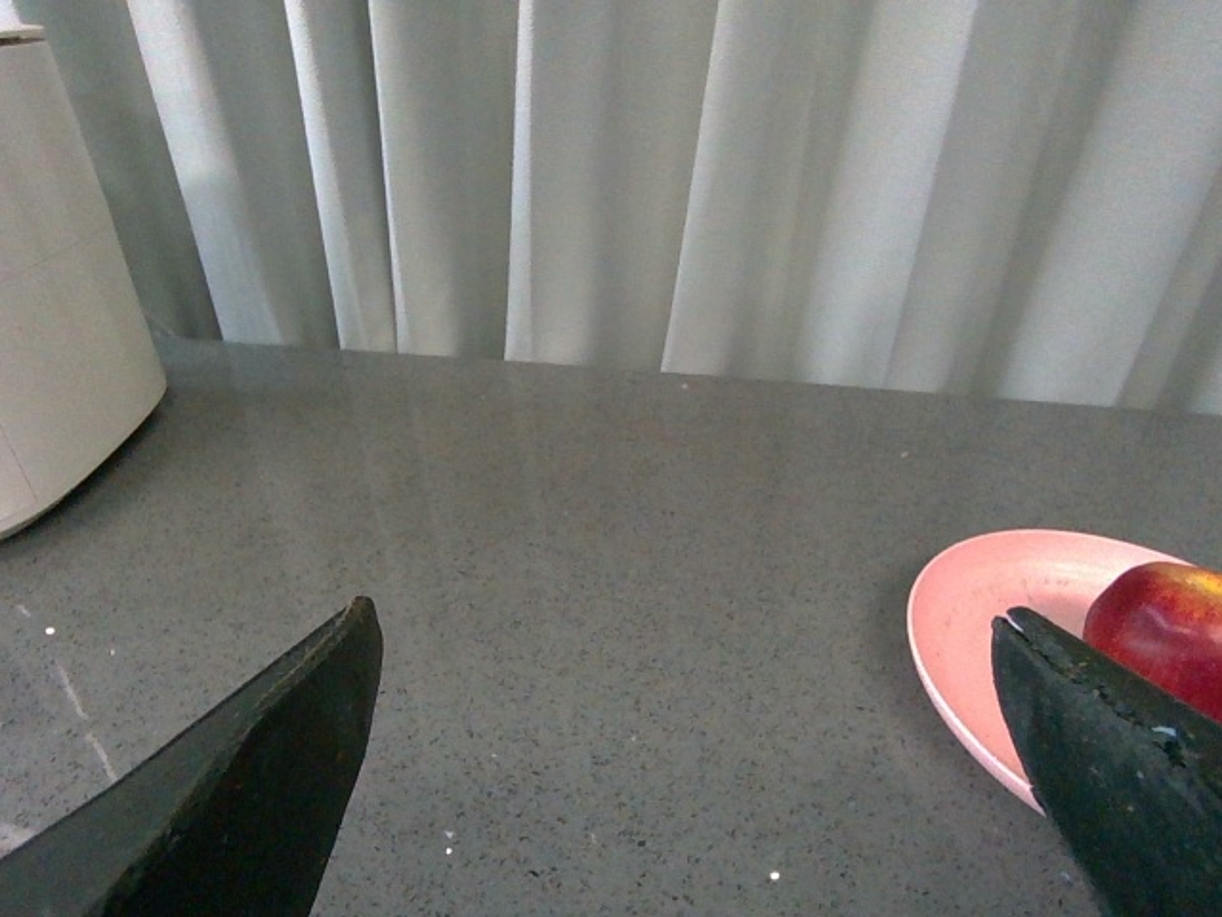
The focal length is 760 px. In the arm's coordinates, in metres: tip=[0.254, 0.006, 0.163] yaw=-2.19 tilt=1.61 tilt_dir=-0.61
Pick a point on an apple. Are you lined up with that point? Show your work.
Apple: at (1156, 619)
Where the gripper would land if lowered straight down: below the image
Gap right in the image ≈ 0.253 m
Gap up in the image ≈ 0.203 m
Image right, in the arm's axes = (cos(yaw), sin(yaw)) = (cos(-2.19), sin(-2.19)) = (-0.580, -0.814)
Image up, in the arm's axes = (-sin(yaw), cos(yaw)) = (0.814, -0.580)
Move = gap right × image right + gap up × image up = 0.253 × (-0.580, -0.814) + 0.203 × (0.814, -0.580) = (0.019, -0.324) m
Goal = tip + move = (0.254, 0.006) + (0.019, -0.324) = (0.273, -0.318) m
Length of the move = √(0.019² + (-0.324)²) = 0.325 m
Lined up (within 0.02 m)? 0.325 ≥ 0.02, so no
